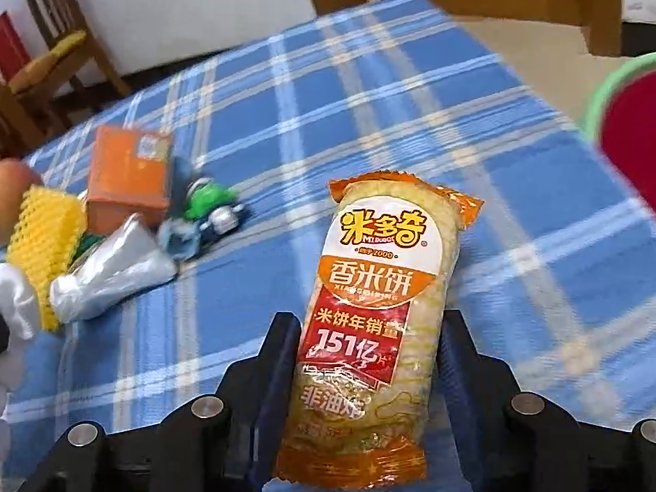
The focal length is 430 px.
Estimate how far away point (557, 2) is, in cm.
126.6
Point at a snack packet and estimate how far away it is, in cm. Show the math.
Pixel: (390, 250)
Endpoints: (305, 318), (436, 345)
Size in pixels = √((436 - 305)² + (345 - 318)²) = 134 px
Real size ≈ 3.6 cm
Depth = focal length × real size / size in pixels = 430 × 3.6 / 134 = 11.6 cm
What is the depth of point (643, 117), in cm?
27.2
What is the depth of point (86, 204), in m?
0.176
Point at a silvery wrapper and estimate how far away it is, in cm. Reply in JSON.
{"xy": [127, 263], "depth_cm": 18.8}
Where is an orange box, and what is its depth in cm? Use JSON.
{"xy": [130, 165], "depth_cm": 18.9}
